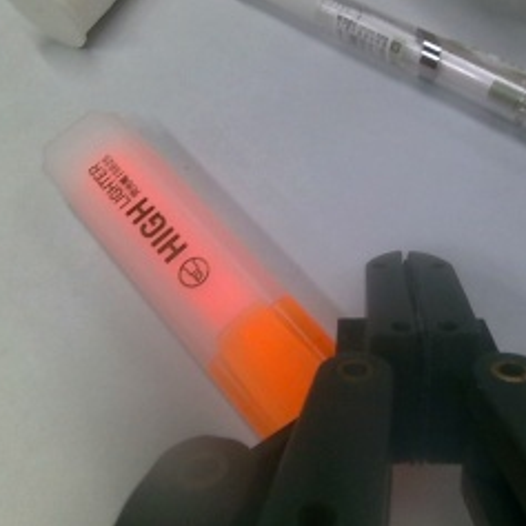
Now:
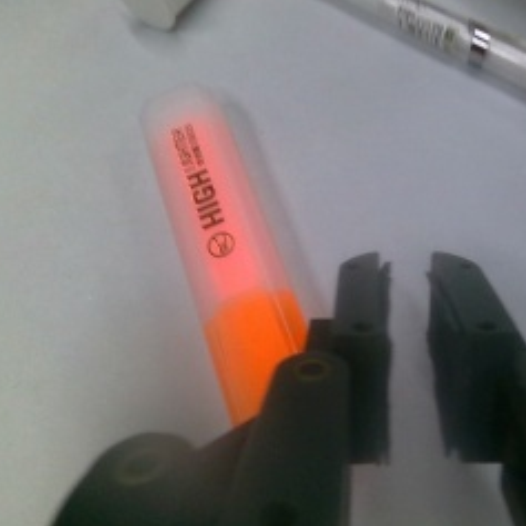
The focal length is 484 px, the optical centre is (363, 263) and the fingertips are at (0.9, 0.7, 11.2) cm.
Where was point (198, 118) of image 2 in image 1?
[121, 150]
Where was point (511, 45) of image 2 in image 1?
[466, 58]
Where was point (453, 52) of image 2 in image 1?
[402, 65]
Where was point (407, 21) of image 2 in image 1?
[347, 31]
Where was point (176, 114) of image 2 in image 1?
[91, 151]
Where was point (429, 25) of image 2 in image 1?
[372, 36]
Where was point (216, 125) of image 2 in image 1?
[145, 154]
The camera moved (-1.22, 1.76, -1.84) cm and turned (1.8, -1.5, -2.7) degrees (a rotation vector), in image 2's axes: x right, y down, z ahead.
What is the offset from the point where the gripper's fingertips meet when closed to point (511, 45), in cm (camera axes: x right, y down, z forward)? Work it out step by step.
In image 1: (466, 58)
Lens distortion: small
Corrected for the turn = (466, 58) rotated by (-1.8, 1.5, 2.7) degrees = (487, 80)
Parallax in y = 80 − 45 = 35 px
Pixels from centre = 80 − 263 = -183 px
Depth = (focal length × move down − pixels from centre × move ahead) ÷ parallax = (484 × 1.76 − (-183) × (-1.84)) ÷ 35 = (851.84 − 336.72) ÷ 35 = 515.12 ÷ 35 = 14.7 cm
Right of the camera = (x − centre x) × depth ÷ focal length = (511 − 363) × 14.7 ÷ 484 = 4.5 cm
Down from the camera = (y − centre y) × depth ÷ focal length = (45 − 263) × 14.7 ÷ 484 = -6.6 cm
From the fingertips = (right, down, depth) − fingertips = (4.5, -6.6, 14.7) − (0.9, 0.7, 11.2) = (3.6, -7.3, 3.5) cm
Between the fingers? no
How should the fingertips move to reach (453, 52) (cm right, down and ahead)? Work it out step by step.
In image 1: (402, 65)
Lens distortion: small
Corrected for the turn = (402, 65) rotated by (-1.8, 1.5, 2.7) degrees = (423, 84)
Parallax in y = 84 − 52 = 32 px
Pixels from centre = 84 − 263 = -179 px
Depth = (focal length × move down − pixels from centre × move ahead) ÷ parallax = (484 × 1.76 − (-179) × (-1.84)) ÷ 32 = (851.84 − 329.36) ÷ 32 = 522.48 ÷ 32 = 16.3 cm
Right of the camera = (x − centre x) × depth ÷ focal length = (453 − 363) × 16.3 ÷ 484 = 3.0 cm
Down from the camera = (y − centre y) × depth ÷ focal length = (52 − 263) × 16.3 ÷ 484 = -7.1 cm
From the fingertips = (right, down, depth) − fingertips = (3.0, -7.1, 16.3) − (0.9, 0.7, 11.2) = (2.1, -7.8, 5.1) cm
Between the fingers? no
